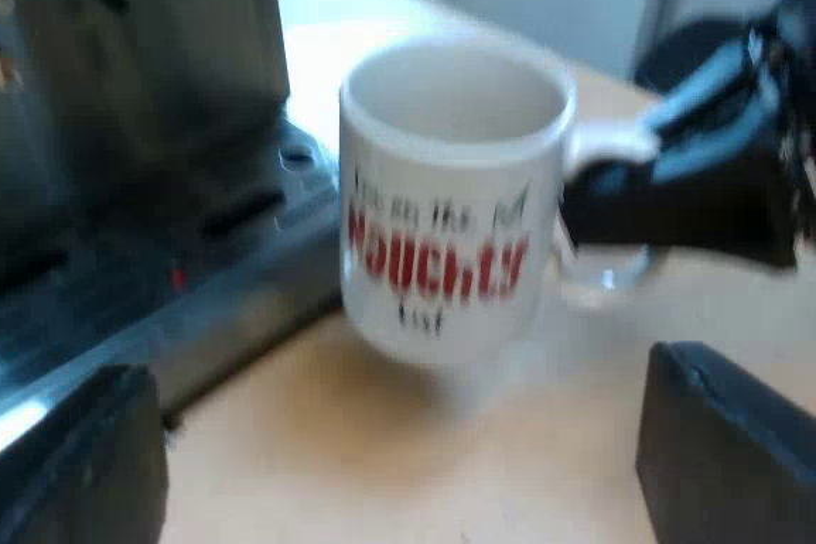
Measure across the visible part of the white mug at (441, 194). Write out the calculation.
Real size ≈ 12.4 cm
Endpoints: (350, 317), (544, 58)
Apparent size = √((544 − 350)² + (317 − 58)²) = 324 px
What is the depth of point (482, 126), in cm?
33.6
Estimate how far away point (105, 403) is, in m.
0.101
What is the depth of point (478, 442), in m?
0.413
